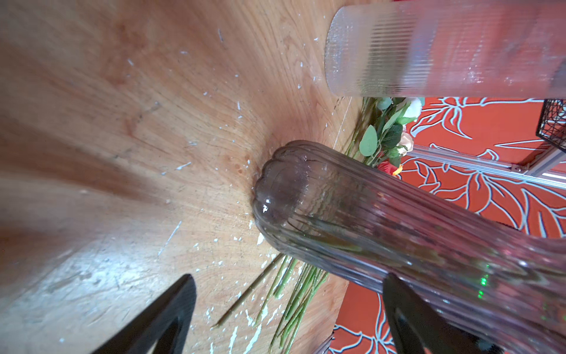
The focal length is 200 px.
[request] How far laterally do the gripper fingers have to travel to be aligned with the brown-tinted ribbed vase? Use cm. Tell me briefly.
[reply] About 3.8cm right, I think.
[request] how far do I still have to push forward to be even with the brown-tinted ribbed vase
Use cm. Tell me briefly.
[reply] 5.2cm more.
